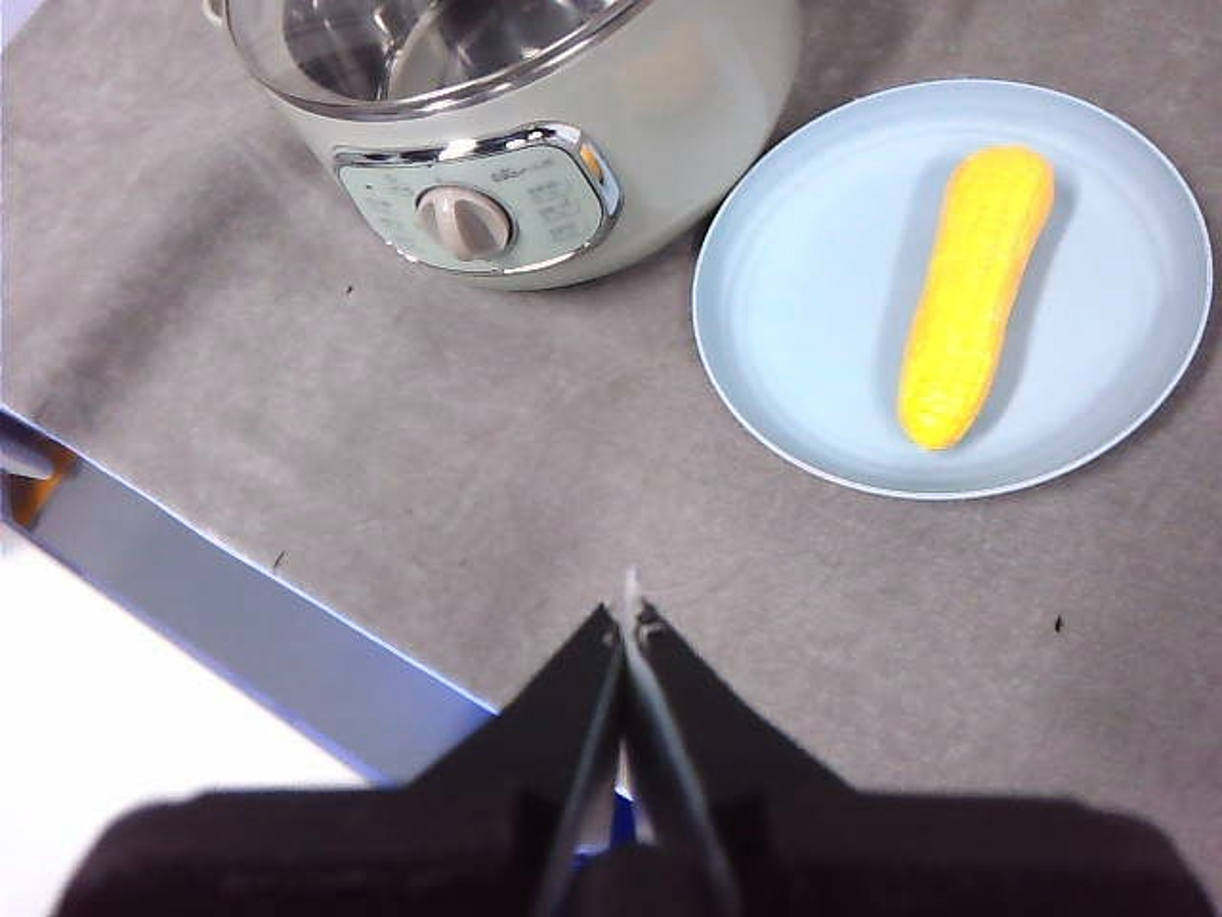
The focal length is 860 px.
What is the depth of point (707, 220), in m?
0.431
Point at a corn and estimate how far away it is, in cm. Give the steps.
Position in the image: (978, 291)
Edge pixels: (917, 444), (1016, 145)
Size in pixels = √((1016 − 917)² + (444 − 145)²) = 315 px
Physical size ≈ 13.1 cm
Depth = focal length × physical size ÷ size in pixels = 860 × 13.1 ÷ 315 = 35.8 cm
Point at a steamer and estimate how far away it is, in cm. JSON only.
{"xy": [631, 136], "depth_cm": 34.8}
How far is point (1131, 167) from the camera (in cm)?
35.8
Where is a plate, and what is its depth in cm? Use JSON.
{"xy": [804, 287], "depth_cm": 39.6}
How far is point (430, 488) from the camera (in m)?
0.419
